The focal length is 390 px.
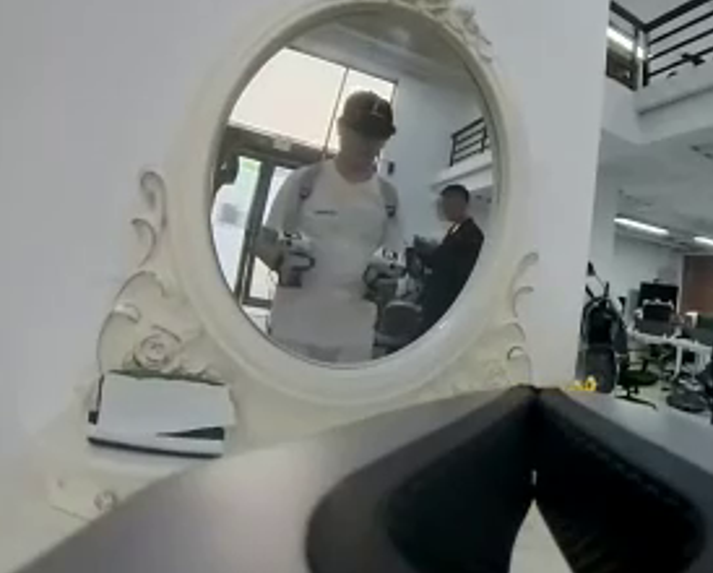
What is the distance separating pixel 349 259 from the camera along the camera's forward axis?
63.5 cm

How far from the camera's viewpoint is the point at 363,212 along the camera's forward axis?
0.633 meters

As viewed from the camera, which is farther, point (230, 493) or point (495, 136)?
point (495, 136)

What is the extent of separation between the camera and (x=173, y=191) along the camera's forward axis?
1.786 ft

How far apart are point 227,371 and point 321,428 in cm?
15.5

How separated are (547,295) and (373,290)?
335mm

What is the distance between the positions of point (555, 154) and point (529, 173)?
11.2 centimetres

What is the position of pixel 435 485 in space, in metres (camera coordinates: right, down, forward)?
(0.013, 0.039, 0.076)

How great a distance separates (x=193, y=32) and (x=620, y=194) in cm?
481.5

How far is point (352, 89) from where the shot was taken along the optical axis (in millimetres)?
606

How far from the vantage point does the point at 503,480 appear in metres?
0.094

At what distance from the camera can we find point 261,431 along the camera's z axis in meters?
0.603

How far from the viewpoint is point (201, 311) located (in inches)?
22.29

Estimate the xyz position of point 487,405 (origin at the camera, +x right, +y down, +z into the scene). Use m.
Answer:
(0.032, 0.032, 0.099)

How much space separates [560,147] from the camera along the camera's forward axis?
0.673 m

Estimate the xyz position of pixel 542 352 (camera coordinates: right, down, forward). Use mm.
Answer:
(344, 141, 708)

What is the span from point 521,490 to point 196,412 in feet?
1.549

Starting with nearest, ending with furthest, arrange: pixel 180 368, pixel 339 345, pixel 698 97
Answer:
1. pixel 180 368
2. pixel 339 345
3. pixel 698 97

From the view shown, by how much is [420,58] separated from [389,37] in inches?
2.55

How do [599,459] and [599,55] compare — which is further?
[599,55]

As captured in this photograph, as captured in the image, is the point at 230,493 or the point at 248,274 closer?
the point at 230,493

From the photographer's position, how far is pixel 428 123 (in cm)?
63.3

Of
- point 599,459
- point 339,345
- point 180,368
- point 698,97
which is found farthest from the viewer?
point 698,97
